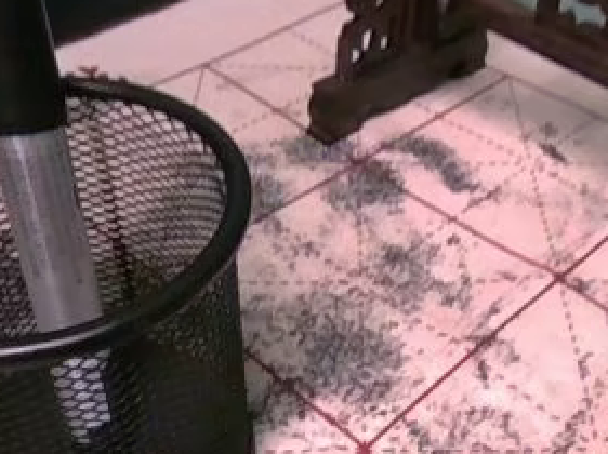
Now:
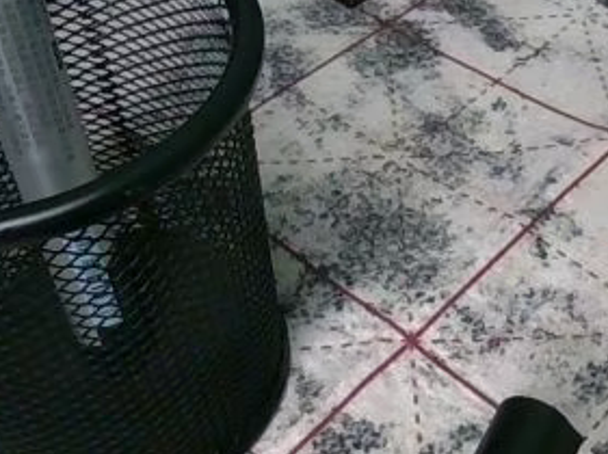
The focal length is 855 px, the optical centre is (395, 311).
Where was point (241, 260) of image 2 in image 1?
[219, 376]
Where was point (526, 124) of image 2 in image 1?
[476, 259]
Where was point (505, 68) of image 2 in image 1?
[460, 207]
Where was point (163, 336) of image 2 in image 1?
[149, 438]
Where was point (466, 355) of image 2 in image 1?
out of view
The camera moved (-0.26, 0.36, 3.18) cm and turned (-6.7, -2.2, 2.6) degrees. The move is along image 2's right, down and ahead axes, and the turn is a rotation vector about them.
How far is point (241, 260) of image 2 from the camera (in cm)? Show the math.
In image 1: (219, 376)
Lens distortion: small
Corrected for the turn = (219, 376) rotated by (6.7, 2.2, -2.6) degrees = (254, 283)
Parallax in y = 283 − 260 = 23 px
Pixels from centre = 283 − 311 = -28 px
Depth = (focal length × move down − pixels from centre × move ahead) ÷ parallax = (855 × 0.36 − (-28) × 3.18) ÷ 23 = (307.8 − (-89.04)) ÷ 23 = 396.84 ÷ 23 = 17.3 cm
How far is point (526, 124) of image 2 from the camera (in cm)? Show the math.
In image 1: (476, 259)
Lens distortion: small
Corrected for the turn = (476, 259) rotated by (6.7, 2.2, -2.6) degrees = (506, 153)
Parallax in y = 153 − 124 = 29 px
Pixels from centre = 153 − 311 = -158 px
Depth = (focal length × move down − pixels from centre × move ahead) ÷ parallax = (855 × 0.36 − (-158) × 3.18) ÷ 29 = (307.8 − (-502.44)) ÷ 29 = 810.24 ÷ 29 = 27.9 cm
